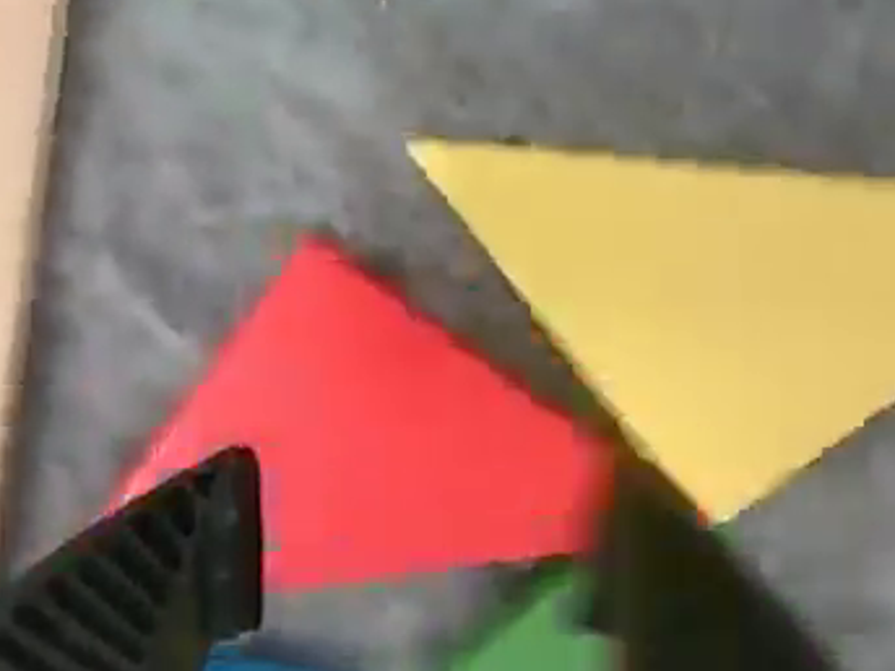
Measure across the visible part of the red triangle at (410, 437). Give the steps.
Actual span ≈ 4.2 cm
Edges: (303, 590), (473, 350)
Apparent span = √((473 − 303)² + (590 − 350)²) = 294 px
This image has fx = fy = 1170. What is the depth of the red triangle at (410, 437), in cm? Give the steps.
Depth = focal length × actual span / apparent span = 1170 × 4.2 / 294 = 16.7 cm
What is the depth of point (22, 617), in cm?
10.0
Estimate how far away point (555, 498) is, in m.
0.164
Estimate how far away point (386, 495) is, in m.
0.163
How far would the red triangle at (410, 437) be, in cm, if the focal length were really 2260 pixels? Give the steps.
Depth = focal length × actual span / apparent span = 2260 × 4.2 / 294 = 32.3 cm
